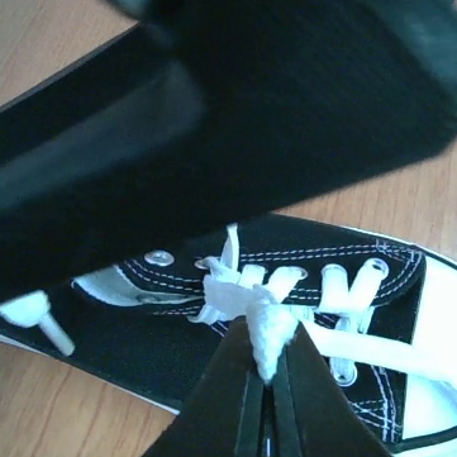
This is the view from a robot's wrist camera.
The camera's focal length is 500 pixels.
### The sneaker: how do the jaws need to move on all three axes to get there?
[A] left by 0.06 m, down by 0.06 m, forward by 0.06 m
[B] right by 0.06 m, down by 0.06 m, forward by 0.06 m
[C] left by 0.06 m, up by 0.06 m, forward by 0.06 m
[D] right by 0.06 m, up by 0.06 m, forward by 0.06 m
B

